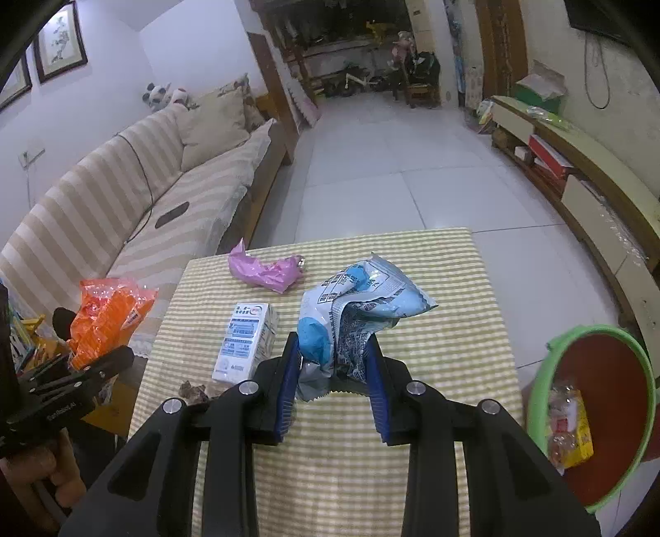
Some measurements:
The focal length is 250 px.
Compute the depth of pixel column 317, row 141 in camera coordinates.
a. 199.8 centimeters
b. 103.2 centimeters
a

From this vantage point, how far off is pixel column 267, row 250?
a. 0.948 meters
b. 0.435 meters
b

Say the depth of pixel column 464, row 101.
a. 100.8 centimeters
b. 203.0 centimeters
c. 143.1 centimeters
b

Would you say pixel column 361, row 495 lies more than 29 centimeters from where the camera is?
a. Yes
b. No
b

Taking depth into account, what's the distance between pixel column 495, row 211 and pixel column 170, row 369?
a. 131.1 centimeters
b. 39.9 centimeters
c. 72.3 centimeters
a

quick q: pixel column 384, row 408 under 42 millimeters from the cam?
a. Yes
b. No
b

